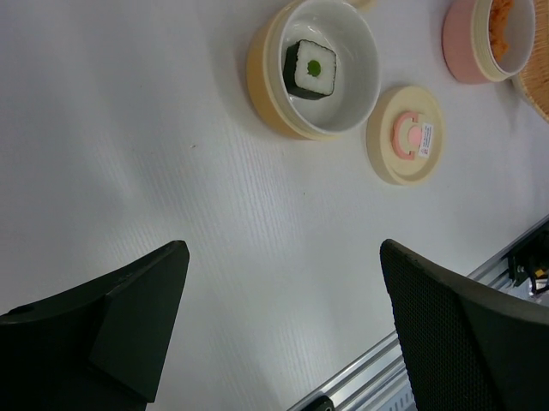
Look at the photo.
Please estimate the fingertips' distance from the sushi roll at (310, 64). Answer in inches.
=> roughly 7.7 in
